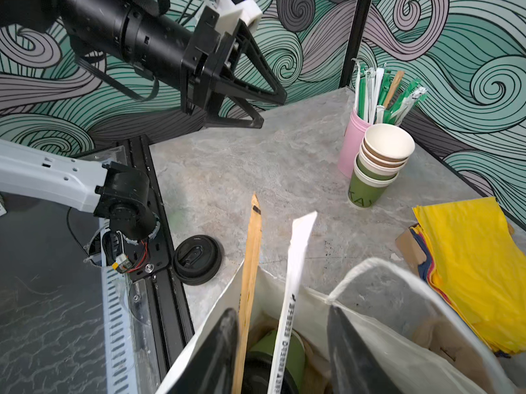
| the loose black lid lateral side | Left. |
| viewer distance to the loose black lid | 0.41 m. |
